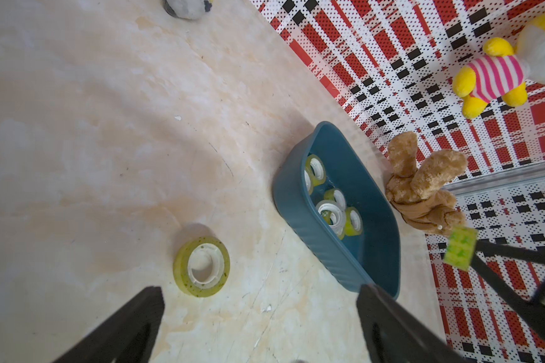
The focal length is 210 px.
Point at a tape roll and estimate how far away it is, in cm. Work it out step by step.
Location: (200, 267)
Opposite edges: (173, 268), (229, 265)
Apparent size = sqrt((229 - 173)^2 + (268 - 265)^2) = 56 px
True size: about 5.0 cm
Distance = focal length * true size / apparent size = 210 * 5.0 / 56 = 18.8 cm
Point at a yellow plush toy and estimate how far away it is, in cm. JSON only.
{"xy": [494, 76], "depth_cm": 38.0}
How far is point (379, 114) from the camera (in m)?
0.61
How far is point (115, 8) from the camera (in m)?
0.22
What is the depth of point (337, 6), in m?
0.43
